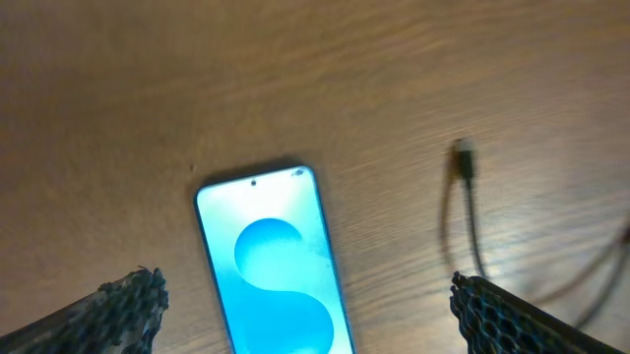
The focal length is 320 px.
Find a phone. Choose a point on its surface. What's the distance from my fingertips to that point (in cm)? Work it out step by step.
Where the fingertips would meet: pixel (312, 290), depth ≈ 9.5 cm
Phone: pixel (259, 210), depth ≈ 19.5 cm
Ahead = object depth - fingertip depth = 19.5 - 9.5 = 10.0 cm
Right of the fingertips ≈ -3.3 cm
Down from the fingertips ≈ -1.3 cm
Total distance = sqrt(ahead^2 + right^2 + down^2) = sqrt(10.0^2 + (-3.3)^2 + (-1.3)^2) = 10.6 cm
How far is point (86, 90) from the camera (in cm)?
19.2
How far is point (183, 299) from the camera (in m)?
0.204
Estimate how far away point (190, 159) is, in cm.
19.9
